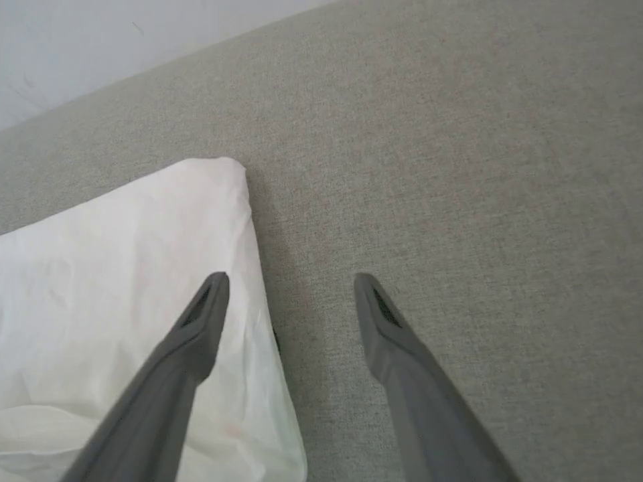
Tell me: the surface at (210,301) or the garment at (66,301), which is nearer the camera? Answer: the surface at (210,301)
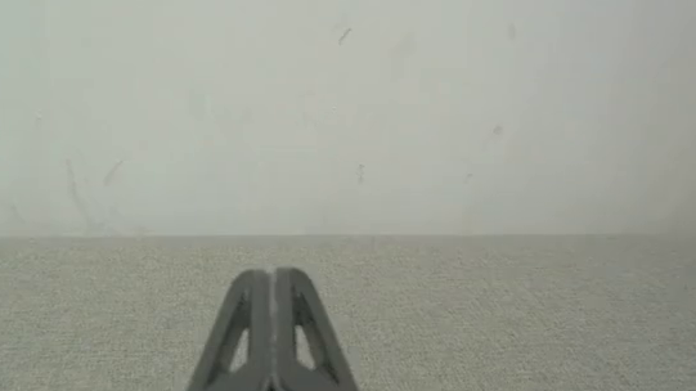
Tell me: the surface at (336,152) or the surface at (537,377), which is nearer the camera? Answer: the surface at (537,377)
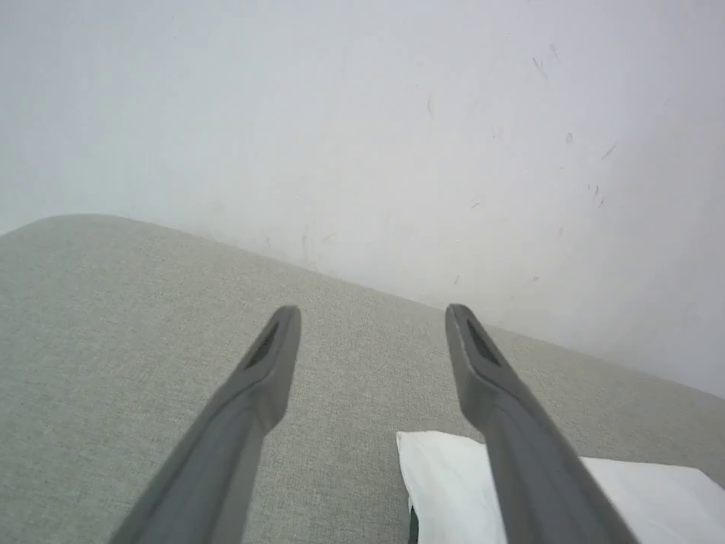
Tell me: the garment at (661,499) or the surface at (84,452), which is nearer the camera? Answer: the surface at (84,452)
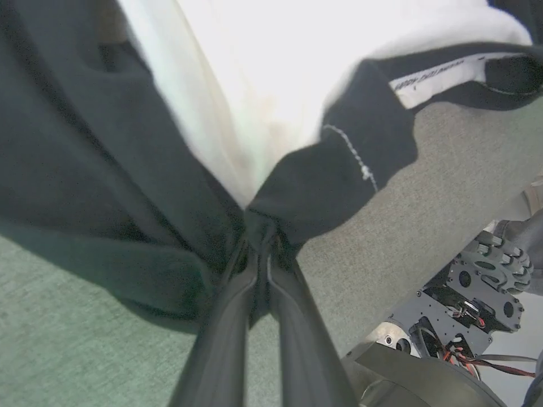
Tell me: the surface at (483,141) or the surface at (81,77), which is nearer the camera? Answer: the surface at (81,77)
